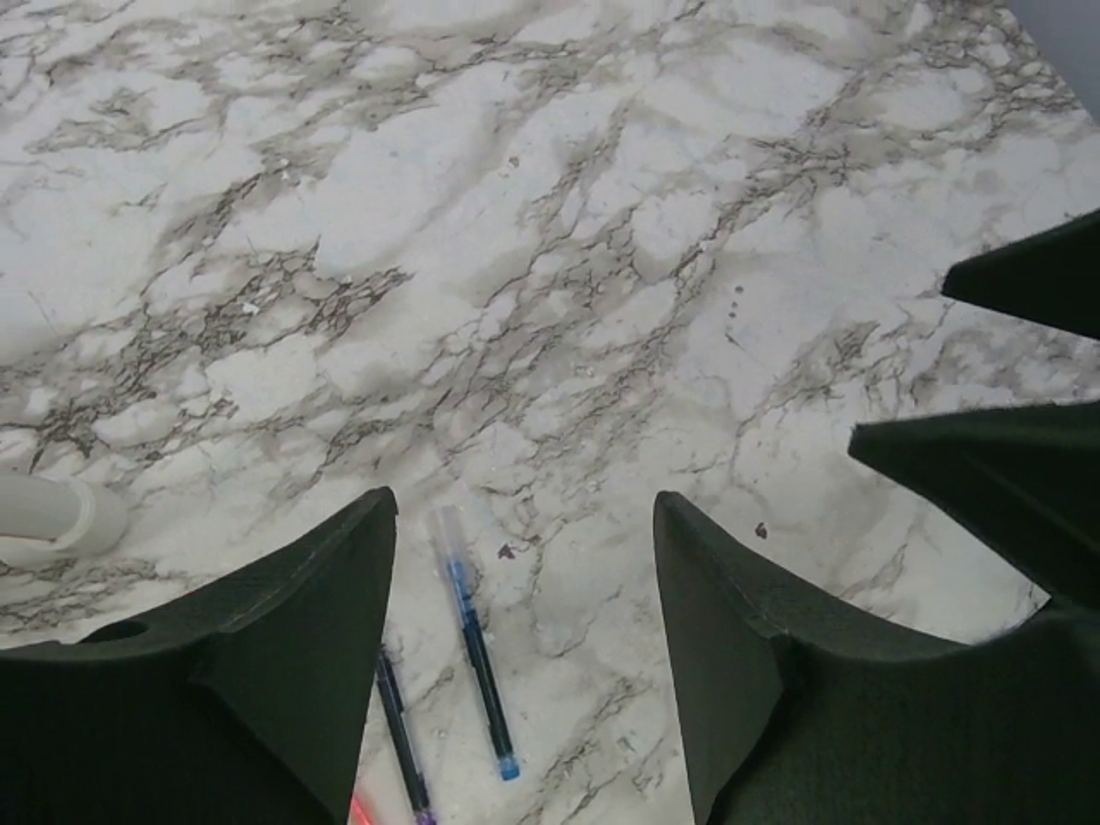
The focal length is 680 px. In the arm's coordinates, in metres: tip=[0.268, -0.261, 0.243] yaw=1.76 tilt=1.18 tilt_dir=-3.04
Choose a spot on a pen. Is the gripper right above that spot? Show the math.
Pen: pixel (449, 528)
Spot straight below the gripper: (463, 576)
Error right in the picture ≈ -0.008 m
Error up in the picture ≈ 0.026 m
Picture right, in the arm's axes = (cos(yaw), sin(yaw)) = (cos(1.76), sin(1.76)) = (-0.188, 0.982)
Picture up, in the arm's axes = (-sin(yaw), cos(yaw)) = (-0.982, -0.188)
Move = error right × picture right + error up × picture up = -0.008 × (-0.188, 0.982) + 0.026 × (-0.982, -0.188) = (-0.024, -0.013) m
Target = tip + move = (0.268, -0.261) + (-0.024, -0.013) = (0.244, -0.274) m
Distance to move = √((-0.024)² + (-0.013)²) = 0.027 m
Lined up (within 0.02 m)? 0.027 ≥ 0.02, so no
